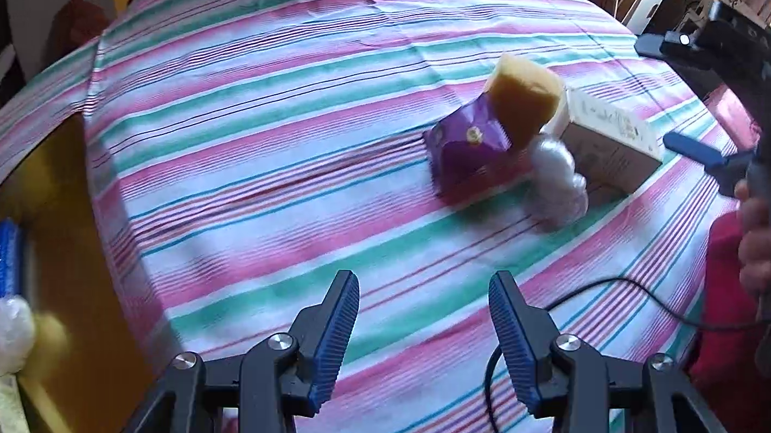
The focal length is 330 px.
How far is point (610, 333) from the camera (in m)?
0.189
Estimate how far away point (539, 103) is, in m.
0.224
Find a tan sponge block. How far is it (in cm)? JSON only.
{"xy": [525, 93], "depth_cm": 22.3}
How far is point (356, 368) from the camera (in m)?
0.154
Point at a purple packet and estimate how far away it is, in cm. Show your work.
Position in the image: (467, 140)
Endpoints: (445, 116), (477, 170)
Apparent size = √((477 - 445)² + (170 - 116)²) = 63 px
Real size ≈ 4.3 cm
Distance from the camera = focal length × real size / apparent size = 330 × 4.3 / 63 = 22.5 cm
